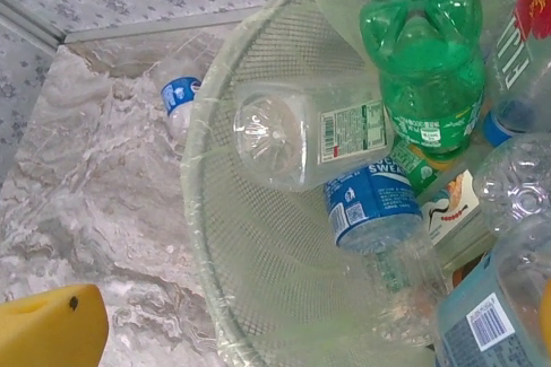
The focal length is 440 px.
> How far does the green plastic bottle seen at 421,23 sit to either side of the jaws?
Right 48 mm
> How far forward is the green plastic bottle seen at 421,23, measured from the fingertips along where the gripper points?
About 139 mm
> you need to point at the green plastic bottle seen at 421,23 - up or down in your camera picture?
Up
